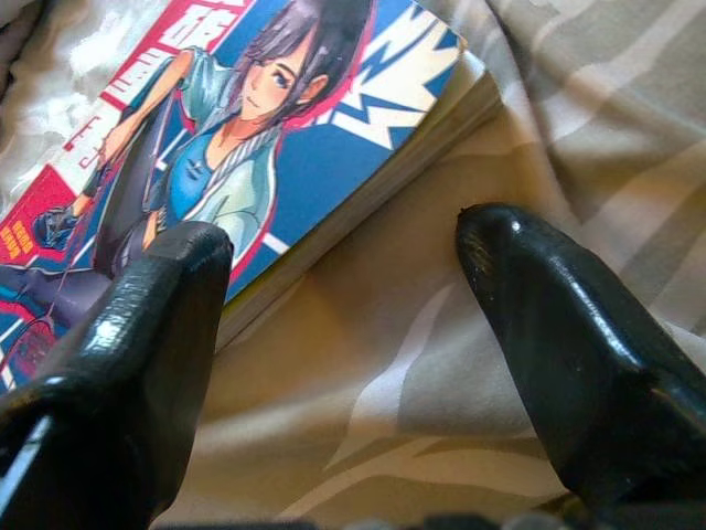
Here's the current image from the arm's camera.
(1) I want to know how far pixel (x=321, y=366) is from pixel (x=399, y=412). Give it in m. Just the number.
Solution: 0.024
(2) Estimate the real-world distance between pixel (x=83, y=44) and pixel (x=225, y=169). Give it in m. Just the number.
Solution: 0.236
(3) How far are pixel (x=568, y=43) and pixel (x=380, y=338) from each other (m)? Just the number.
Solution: 0.081
